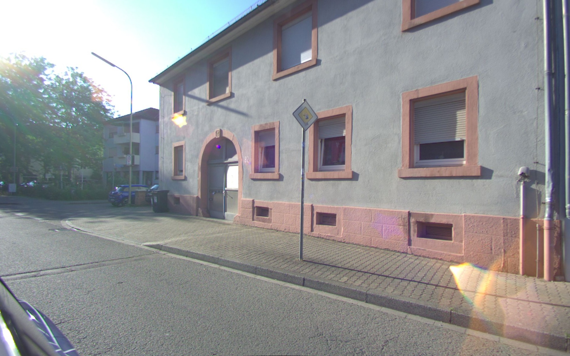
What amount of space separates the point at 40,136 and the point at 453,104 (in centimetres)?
4655

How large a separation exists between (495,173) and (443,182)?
2.65ft

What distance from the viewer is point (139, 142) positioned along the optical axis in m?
38.2

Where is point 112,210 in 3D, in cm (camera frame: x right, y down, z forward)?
(-960, 187, 1691)

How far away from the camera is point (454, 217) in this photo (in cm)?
530

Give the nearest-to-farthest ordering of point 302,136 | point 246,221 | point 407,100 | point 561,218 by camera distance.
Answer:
point 561,218, point 407,100, point 302,136, point 246,221

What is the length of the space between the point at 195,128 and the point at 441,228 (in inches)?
406

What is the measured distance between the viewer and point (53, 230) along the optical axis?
375 inches

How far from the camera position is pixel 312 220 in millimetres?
7758

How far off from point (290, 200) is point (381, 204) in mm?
2804

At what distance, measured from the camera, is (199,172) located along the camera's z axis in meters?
12.6

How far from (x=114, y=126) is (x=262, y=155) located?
121 ft

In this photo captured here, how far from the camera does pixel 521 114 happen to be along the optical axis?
15.5 feet

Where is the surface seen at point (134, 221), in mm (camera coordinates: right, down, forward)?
(-5692, 1685, 11528)

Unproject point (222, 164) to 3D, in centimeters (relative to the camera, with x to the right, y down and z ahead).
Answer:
(-233, -48, 1186)

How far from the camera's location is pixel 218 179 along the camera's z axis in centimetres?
1219

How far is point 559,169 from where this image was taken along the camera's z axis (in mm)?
4335

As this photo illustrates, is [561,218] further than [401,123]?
No

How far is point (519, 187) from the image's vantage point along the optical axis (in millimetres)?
4700

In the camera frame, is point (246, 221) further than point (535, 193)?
Yes

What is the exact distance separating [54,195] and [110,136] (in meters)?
19.5

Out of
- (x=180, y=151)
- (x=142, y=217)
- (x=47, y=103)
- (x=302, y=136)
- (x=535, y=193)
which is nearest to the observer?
(x=535, y=193)

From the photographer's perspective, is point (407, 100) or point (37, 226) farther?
point (37, 226)
